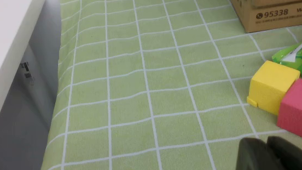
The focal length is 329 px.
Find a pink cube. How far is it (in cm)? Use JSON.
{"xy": [296, 109], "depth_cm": 30.7}
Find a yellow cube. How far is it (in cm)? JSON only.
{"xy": [271, 86], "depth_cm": 33.1}
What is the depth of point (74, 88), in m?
0.43
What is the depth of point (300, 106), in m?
0.31
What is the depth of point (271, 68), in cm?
34.8
